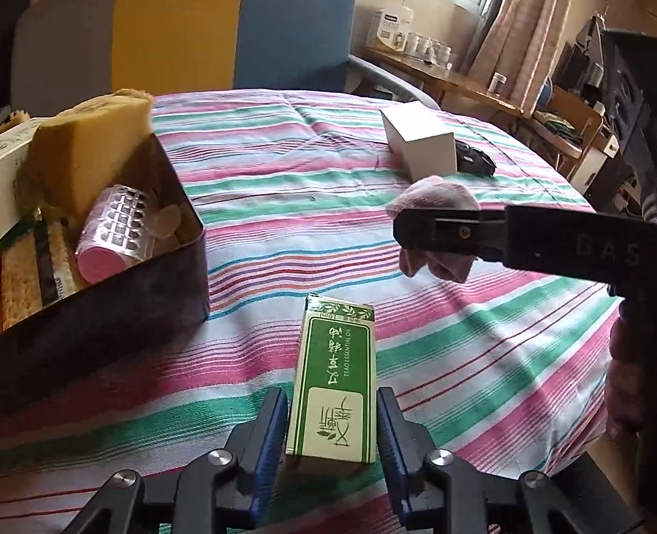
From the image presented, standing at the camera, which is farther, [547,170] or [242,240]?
[547,170]

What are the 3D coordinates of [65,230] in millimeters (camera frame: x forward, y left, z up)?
(141, 152, 28)

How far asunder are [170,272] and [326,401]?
7.6 centimetres

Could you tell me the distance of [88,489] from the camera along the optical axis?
78 mm

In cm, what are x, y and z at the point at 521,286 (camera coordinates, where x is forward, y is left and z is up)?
(22.4, -15.3, -1.1)

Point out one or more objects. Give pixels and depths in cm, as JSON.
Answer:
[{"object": "tin", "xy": [74, 333], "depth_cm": 9.5}, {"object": "yellow sponge", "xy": [89, 154], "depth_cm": 13.2}, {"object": "green carton", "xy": [334, 364], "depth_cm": 11.3}, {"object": "sock", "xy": [435, 196], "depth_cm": 14.2}, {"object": "striped tablecloth", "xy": [284, 196], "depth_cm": 24.4}, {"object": "pink roller", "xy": [118, 233], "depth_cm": 13.4}]

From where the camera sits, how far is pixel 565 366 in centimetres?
17.5

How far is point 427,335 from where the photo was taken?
17.3cm

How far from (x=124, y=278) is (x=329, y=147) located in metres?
0.273

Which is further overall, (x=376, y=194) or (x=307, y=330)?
(x=376, y=194)

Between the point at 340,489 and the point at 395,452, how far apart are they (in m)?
0.050

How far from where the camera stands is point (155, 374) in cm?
12.2

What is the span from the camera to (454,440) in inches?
5.14

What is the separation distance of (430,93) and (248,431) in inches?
42.00

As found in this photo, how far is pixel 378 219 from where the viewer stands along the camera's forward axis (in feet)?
0.800

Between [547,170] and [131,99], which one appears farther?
[547,170]

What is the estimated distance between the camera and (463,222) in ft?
0.389

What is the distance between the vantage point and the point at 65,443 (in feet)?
0.287
